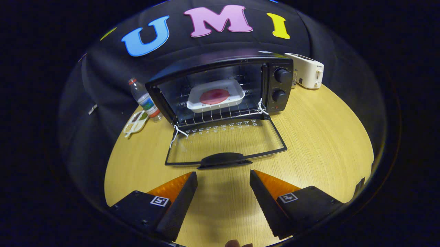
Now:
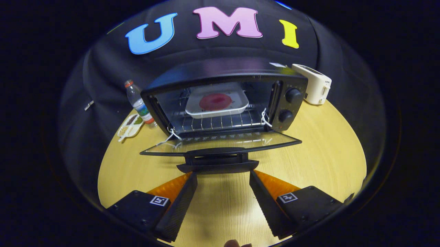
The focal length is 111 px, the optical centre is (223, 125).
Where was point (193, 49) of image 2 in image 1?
[189, 47]
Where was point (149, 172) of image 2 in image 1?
[156, 167]
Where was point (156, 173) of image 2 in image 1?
[163, 168]
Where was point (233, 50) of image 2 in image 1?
[226, 45]
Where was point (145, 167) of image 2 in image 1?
[151, 164]
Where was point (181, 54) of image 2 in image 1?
[175, 53]
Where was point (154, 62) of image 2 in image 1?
[151, 64]
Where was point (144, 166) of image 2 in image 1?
[151, 162]
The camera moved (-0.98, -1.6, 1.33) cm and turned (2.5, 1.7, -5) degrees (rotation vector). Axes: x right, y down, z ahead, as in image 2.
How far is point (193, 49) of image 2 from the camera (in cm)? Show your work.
In image 1: (189, 47)
Lens distortion: too large to triangulate
Depth ≈ 45.8 cm
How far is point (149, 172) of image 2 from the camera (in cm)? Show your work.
In image 1: (156, 167)
Lens distortion: too large to triangulate
Depth ≈ 23.9 cm
